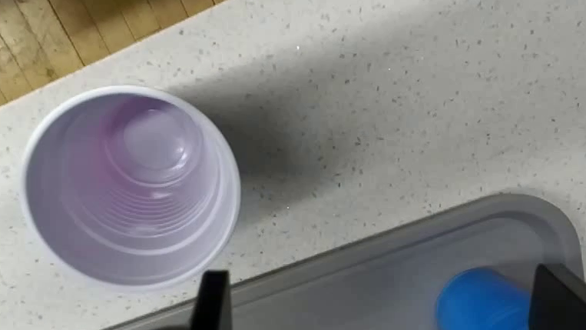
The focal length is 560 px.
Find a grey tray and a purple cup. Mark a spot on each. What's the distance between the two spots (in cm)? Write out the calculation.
Grey tray: at (334, 315), depth ≈ 40.7 cm
Purple cup: at (129, 175), depth ≈ 35.2 cm
Offset across the image ≈ 16.6 cm
Depth offset = 40.7 - 35.2 = 5.5 cm
Total distance = sqrt(offset across the image^2 + depth offset^2) = sqrt(16.6^2 + 5.5^2) = 17.5 cm
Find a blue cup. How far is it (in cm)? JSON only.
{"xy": [481, 306], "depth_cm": 36.3}
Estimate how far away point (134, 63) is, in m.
0.33
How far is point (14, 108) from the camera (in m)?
0.33
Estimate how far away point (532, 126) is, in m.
0.38
